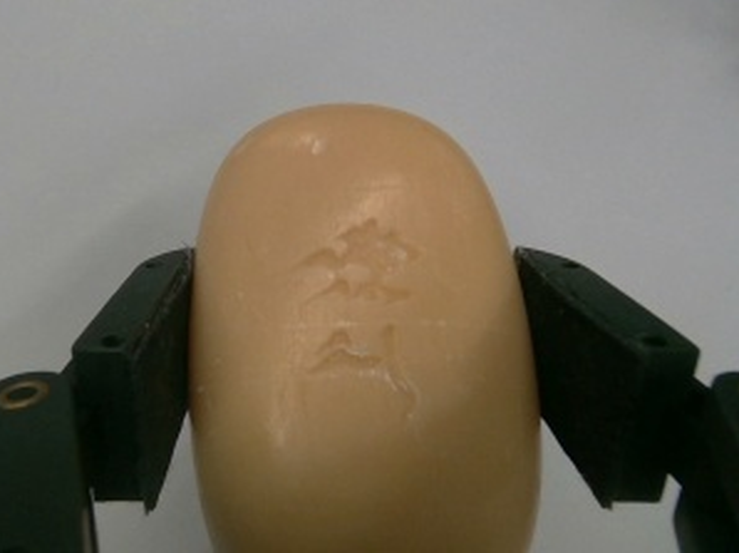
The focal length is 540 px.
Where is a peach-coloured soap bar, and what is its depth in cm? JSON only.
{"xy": [365, 405], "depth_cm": 7.2}
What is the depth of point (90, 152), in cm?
19.0
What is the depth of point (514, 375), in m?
0.079
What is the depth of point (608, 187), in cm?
18.7
